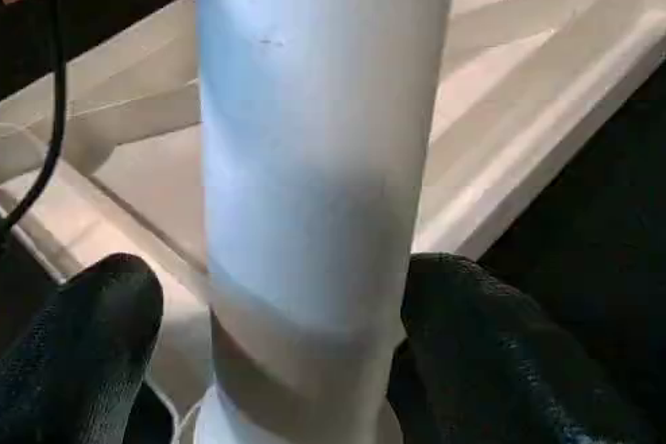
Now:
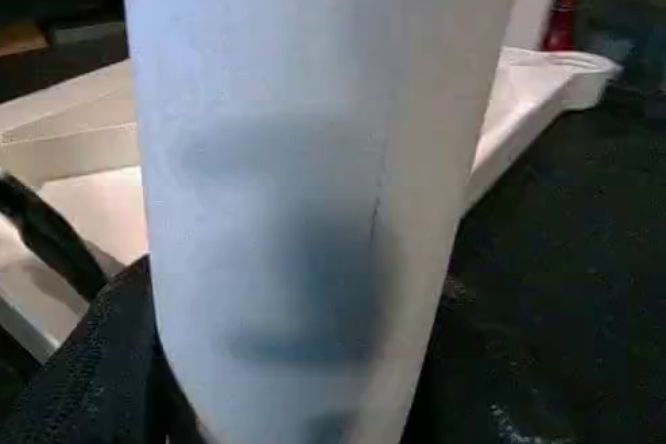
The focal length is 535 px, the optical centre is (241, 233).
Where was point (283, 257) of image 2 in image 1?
out of view
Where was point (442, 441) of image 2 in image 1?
on the gripper
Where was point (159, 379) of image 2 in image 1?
on the gripper
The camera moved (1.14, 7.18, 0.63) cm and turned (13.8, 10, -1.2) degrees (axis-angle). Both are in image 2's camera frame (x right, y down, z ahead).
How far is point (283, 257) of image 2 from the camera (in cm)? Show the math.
Same point in image 1: out of view, so can't triangulate
Depth ~ 6.2 cm
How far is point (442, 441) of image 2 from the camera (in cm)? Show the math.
Same point in image 1: it moves with the camera, so can't triangulate
Depth ~ 7.3 cm
